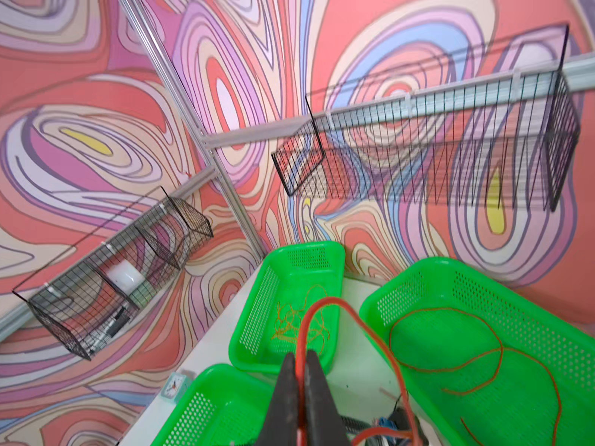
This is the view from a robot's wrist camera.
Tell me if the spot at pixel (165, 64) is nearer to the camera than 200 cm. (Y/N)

Y

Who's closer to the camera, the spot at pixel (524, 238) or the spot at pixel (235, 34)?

the spot at pixel (524, 238)

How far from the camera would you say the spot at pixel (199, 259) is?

83.6 cm

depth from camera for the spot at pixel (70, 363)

59.7 cm

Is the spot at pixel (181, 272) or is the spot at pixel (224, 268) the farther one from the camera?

the spot at pixel (224, 268)

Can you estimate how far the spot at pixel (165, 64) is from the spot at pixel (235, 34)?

26.4 cm

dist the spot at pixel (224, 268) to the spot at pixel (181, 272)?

16.0 cm

